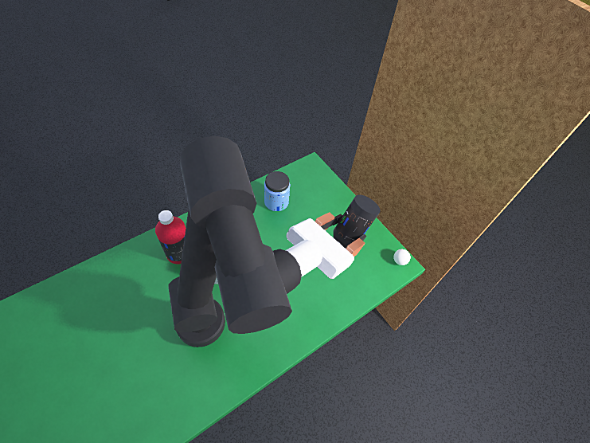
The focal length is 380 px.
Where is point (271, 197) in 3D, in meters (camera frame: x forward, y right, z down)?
(1.034, -0.063, -0.063)

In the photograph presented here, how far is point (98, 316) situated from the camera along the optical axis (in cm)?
89.4

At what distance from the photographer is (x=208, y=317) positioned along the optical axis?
761 mm

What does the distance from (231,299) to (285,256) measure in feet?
0.345

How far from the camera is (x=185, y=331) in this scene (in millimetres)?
783

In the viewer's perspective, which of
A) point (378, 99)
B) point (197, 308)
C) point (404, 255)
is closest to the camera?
point (197, 308)

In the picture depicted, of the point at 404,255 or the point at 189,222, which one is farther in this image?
the point at 404,255

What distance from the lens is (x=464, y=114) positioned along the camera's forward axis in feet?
3.117

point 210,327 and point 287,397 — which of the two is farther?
point 287,397

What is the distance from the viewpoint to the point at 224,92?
2.708 metres

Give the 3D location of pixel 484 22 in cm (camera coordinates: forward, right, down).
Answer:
(80.5, 40.5, -42.5)

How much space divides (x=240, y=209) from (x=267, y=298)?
117 mm

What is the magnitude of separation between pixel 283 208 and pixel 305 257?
20.34 inches

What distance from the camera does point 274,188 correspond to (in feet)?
3.297

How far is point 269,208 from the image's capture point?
1.080 meters

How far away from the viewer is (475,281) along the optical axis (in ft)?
6.570

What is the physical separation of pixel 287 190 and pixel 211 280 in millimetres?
420
